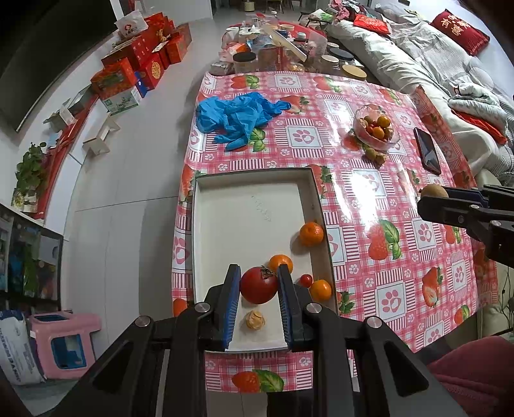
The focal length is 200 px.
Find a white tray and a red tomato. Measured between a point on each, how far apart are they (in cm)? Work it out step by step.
White tray: pixel (249, 216), depth ≈ 34.0 cm
Red tomato: pixel (259, 283), depth ≈ 10.9 cm
Gap in the image plane ≈ 4.5 cm
Depth gap = 34.0 − 10.9 = 23.1 cm
Straight-line distance = √(gap in the image plane² + depth gap²) = √(4.5² + 23.1²) = 23.5 cm
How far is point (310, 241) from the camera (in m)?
0.298
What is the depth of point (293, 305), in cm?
8.2
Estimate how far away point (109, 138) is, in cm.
116.9
